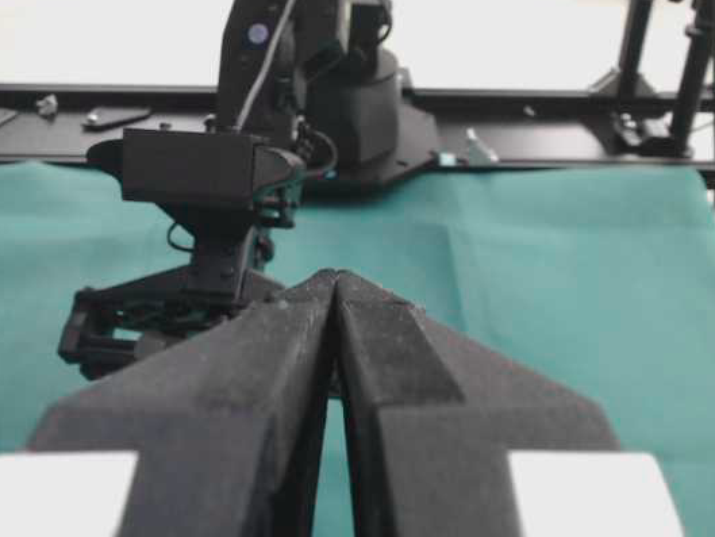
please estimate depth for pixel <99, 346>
37.0 cm.
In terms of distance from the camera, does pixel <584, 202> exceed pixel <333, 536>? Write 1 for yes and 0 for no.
1
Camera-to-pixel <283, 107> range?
48.1 cm.
